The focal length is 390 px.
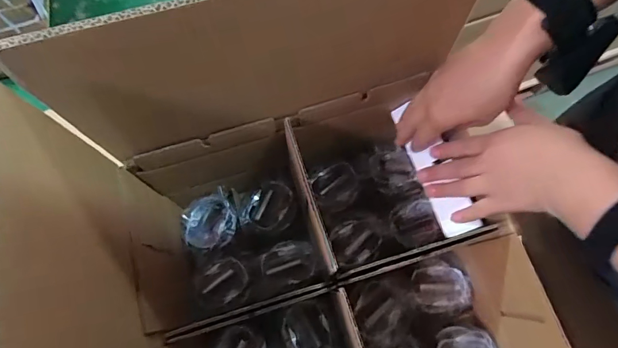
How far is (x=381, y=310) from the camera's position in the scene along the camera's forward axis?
1.653 ft

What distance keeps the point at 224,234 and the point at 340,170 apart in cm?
18.9

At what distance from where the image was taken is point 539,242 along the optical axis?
38.0 centimetres

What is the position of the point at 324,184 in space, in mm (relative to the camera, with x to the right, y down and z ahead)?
(22, 14, 557)

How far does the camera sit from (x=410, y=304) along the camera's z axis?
50.0cm

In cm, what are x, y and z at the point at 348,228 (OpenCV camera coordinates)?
(5.5, 7.6, 54.0)

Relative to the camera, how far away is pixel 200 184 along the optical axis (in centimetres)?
51.4

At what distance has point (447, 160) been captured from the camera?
44.2 cm

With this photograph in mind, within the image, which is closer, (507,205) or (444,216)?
(507,205)

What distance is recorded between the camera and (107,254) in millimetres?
340

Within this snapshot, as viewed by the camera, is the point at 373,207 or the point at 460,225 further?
the point at 373,207

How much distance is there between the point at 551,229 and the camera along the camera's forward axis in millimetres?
384

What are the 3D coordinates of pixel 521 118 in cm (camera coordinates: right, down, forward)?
(20.3, -5.3, 37.4)

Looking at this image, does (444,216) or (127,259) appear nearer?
(127,259)

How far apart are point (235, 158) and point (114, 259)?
0.598 ft

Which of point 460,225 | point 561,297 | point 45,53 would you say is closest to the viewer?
point 45,53

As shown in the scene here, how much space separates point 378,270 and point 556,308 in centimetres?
16.2

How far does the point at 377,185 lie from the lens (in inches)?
22.03

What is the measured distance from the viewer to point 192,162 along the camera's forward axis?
0.451 m

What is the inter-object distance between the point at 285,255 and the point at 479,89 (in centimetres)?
31.1

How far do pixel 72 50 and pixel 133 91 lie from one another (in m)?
0.063

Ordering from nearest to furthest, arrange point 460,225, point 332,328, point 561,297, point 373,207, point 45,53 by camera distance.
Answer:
point 45,53 → point 561,297 → point 460,225 → point 332,328 → point 373,207

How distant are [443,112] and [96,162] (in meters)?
0.328
